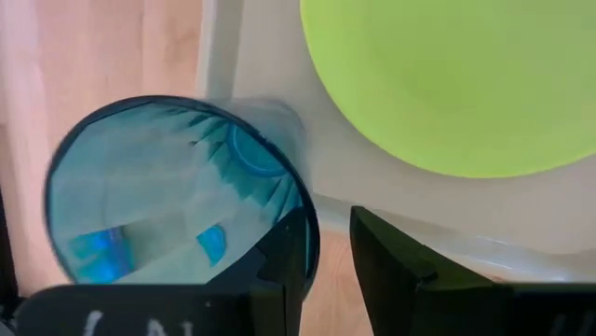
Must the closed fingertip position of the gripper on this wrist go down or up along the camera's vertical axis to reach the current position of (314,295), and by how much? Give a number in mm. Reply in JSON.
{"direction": "down", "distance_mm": 94}

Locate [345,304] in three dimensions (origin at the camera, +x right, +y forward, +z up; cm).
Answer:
(4.1, 27.2, -12.1)

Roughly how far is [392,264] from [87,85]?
28.4 cm

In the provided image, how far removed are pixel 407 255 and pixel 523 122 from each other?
0.172 metres

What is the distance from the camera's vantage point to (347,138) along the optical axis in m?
0.229

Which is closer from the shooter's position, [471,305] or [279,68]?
[471,305]

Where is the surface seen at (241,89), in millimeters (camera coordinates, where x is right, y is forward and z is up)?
(-45, 230, 62)

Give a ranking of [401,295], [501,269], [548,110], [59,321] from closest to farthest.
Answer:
[59,321], [401,295], [548,110], [501,269]

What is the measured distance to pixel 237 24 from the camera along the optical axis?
0.702 ft

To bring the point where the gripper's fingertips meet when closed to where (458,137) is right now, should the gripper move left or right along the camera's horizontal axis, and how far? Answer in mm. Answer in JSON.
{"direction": "right", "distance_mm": 91}

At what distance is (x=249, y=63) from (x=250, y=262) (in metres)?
0.187

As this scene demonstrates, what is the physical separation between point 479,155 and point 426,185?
48mm

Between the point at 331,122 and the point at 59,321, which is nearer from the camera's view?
the point at 59,321

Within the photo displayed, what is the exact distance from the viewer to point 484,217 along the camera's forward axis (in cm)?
22.8

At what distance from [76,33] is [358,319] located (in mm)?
339

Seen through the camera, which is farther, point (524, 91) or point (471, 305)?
point (524, 91)

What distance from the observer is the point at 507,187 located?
0.219 m

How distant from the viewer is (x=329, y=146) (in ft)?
0.762

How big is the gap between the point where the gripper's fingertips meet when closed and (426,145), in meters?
0.116

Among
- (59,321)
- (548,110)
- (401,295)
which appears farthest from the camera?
(548,110)

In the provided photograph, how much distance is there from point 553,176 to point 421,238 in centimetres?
10.1

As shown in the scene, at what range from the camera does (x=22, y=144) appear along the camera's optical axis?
0.275 m

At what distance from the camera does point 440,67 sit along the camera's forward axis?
19.4cm

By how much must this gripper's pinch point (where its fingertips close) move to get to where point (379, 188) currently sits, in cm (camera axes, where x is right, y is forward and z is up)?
(5.1, 12.6, 0.6)

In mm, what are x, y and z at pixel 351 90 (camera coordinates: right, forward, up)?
(33, 195, 52)

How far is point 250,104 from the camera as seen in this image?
0.757 feet

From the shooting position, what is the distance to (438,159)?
19.4 cm
